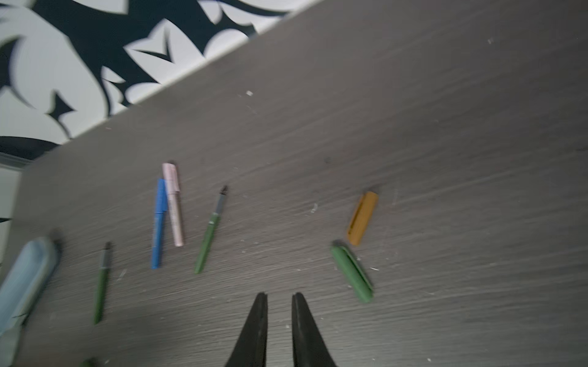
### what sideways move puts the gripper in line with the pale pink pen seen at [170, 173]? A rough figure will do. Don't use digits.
Left twenty centimetres

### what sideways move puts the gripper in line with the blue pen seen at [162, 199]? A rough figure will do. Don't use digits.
Left twenty-one centimetres

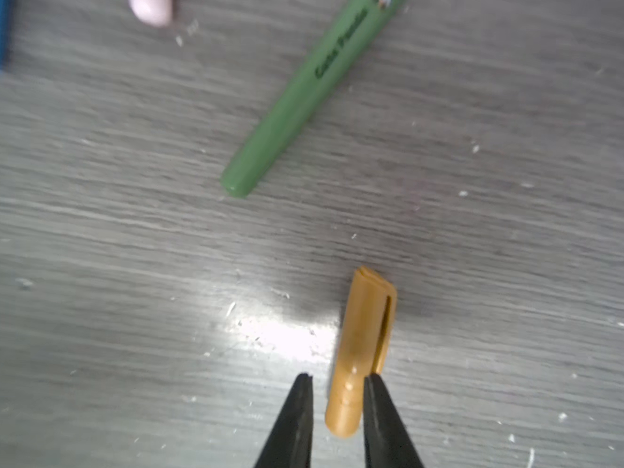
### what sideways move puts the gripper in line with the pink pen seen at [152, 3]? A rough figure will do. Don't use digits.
Left six centimetres

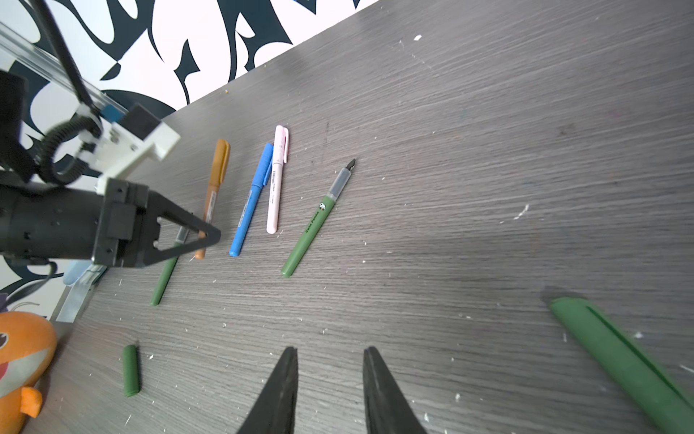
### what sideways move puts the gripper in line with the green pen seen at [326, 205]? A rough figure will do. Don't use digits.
Left one centimetre

